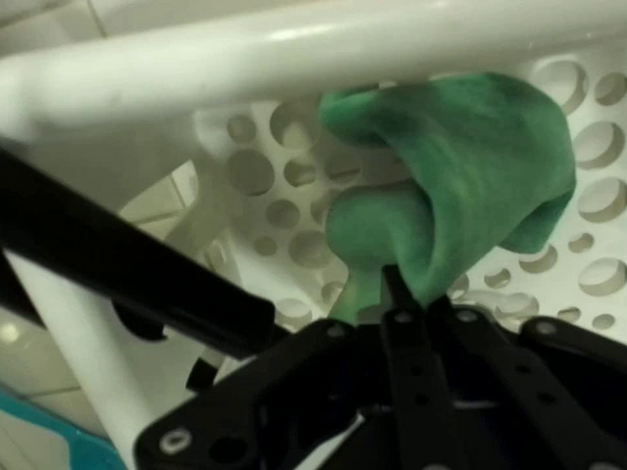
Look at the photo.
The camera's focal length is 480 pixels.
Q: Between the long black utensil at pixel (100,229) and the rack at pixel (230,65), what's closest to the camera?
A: rack
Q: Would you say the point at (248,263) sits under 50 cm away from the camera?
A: Yes.
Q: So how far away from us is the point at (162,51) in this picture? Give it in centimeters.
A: 11.5
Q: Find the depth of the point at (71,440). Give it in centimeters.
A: 36.8
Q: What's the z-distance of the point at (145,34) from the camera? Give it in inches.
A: 4.6
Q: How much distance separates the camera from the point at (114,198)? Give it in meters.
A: 0.171
